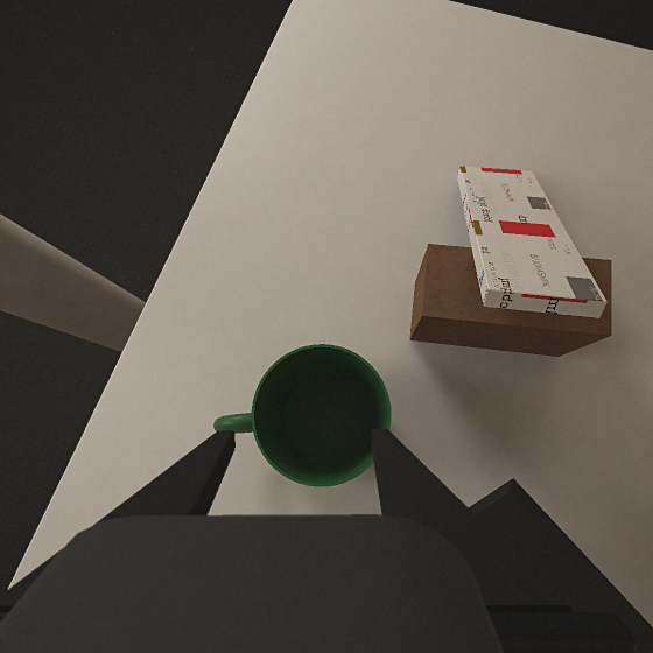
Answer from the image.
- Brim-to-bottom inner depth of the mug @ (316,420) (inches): 3.0
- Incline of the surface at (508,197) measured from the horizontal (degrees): 40
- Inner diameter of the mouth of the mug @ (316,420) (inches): 2.9
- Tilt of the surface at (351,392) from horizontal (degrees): 0
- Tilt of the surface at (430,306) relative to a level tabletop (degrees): 0
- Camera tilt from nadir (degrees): 14
